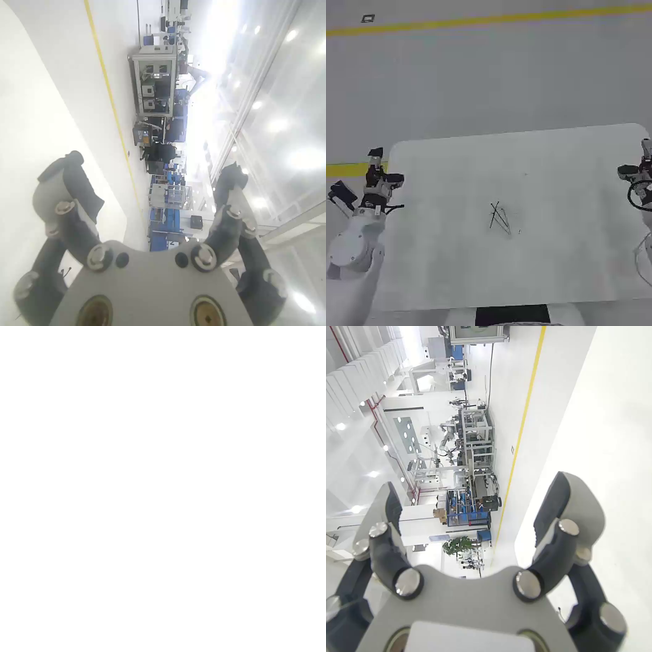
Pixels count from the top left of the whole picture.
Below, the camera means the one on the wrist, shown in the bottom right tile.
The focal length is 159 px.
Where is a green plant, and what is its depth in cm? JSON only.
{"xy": [459, 546], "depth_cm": 557.7}
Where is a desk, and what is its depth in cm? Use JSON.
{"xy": [636, 421], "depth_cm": 18.9}
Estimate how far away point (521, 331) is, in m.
1.83
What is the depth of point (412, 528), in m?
5.83
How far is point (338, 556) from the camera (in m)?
3.91
